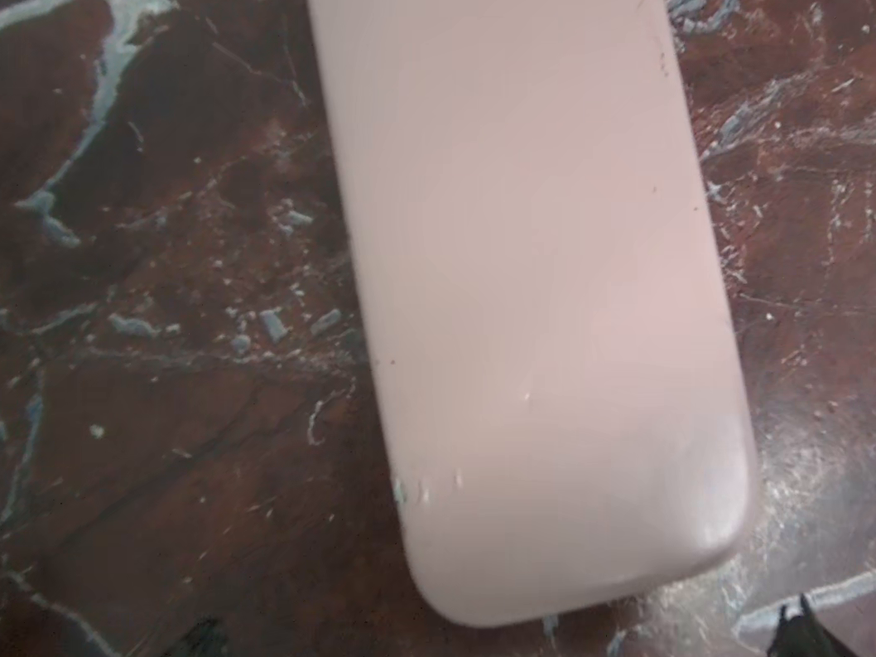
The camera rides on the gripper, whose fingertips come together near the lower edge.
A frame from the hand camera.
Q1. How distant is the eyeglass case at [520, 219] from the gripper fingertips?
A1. 2.7 inches

